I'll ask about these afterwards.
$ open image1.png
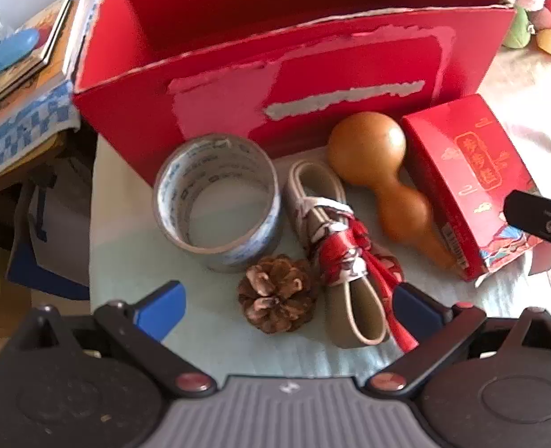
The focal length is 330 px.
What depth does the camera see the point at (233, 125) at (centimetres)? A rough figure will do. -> I'd estimate 22 centimetres.
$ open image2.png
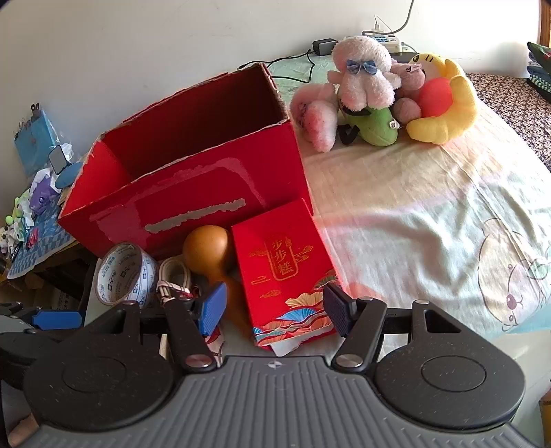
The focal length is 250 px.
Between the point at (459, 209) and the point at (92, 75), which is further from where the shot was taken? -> I'd go with the point at (92, 75).
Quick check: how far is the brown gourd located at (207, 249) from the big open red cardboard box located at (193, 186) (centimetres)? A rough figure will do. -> Approximately 6 centimetres.
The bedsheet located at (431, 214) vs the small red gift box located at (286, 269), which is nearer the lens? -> The small red gift box, by the look of it.
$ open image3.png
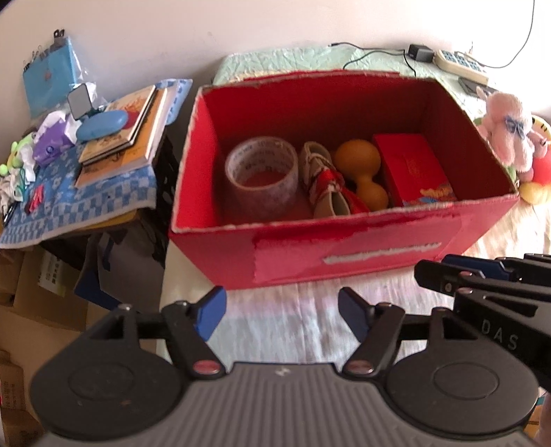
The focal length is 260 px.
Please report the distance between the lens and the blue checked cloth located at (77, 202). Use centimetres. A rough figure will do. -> About 40 centimetres.
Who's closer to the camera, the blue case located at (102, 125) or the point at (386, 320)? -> The point at (386, 320) is closer.
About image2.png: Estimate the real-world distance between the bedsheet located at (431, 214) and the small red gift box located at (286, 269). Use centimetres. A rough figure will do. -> My estimate is 18 centimetres.
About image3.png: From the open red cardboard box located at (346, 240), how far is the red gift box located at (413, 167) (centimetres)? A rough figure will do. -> roughly 17 centimetres
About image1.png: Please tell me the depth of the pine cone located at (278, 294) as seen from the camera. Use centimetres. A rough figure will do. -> 20 centimetres or so.
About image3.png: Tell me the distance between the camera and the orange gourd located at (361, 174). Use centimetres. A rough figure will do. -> Somewhere near 30 centimetres.
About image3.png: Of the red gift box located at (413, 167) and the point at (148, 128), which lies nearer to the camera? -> The red gift box located at (413, 167) is nearer.
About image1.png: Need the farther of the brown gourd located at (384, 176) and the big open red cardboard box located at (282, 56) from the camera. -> Farther: the brown gourd
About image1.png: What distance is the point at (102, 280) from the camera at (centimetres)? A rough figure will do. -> About 26 centimetres.
